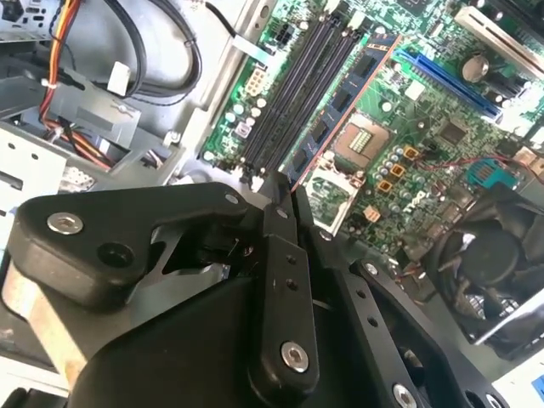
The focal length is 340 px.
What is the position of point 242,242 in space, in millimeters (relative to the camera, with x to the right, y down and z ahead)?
(-10, 13, 112)

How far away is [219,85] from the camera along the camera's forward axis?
287 millimetres

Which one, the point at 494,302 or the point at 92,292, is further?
the point at 494,302

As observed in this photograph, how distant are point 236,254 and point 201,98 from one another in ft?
0.720

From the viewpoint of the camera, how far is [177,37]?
27.4 centimetres

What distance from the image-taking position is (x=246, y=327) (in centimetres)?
7.3

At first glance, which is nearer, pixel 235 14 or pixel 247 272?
pixel 247 272

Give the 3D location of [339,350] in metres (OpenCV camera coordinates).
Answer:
(0.016, 0.034, 0.077)

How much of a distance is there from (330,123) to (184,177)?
178mm

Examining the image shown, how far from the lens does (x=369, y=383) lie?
0.064m

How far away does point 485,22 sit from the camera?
0.242m

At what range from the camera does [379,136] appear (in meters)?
0.294

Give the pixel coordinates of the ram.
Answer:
[344,115]

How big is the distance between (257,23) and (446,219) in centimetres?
25.3

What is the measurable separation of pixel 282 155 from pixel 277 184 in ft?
0.519

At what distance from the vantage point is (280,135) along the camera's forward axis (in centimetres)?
29.0

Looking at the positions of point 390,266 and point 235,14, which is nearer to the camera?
point 235,14

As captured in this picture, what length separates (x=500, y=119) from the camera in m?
0.288
